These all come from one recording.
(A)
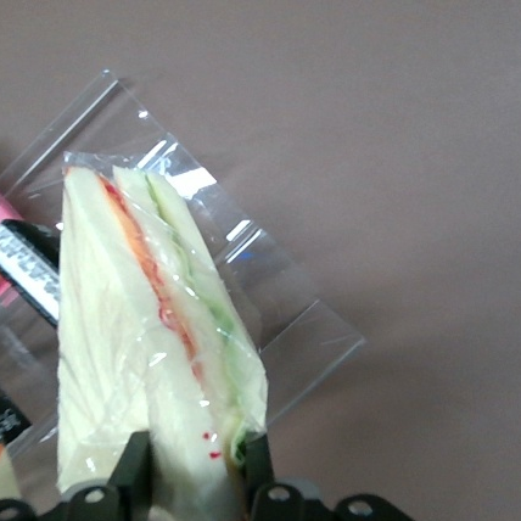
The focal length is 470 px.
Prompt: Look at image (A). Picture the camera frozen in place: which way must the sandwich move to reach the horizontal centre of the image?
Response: Right

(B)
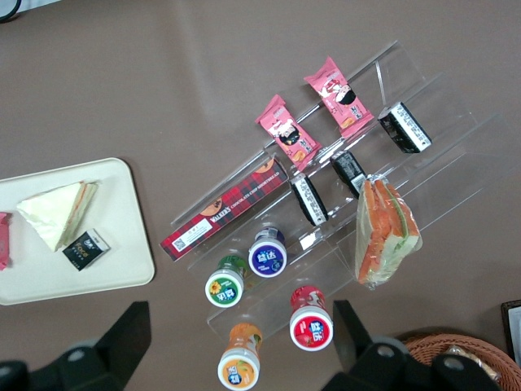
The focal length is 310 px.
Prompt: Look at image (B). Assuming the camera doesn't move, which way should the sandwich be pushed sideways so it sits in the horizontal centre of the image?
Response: Right

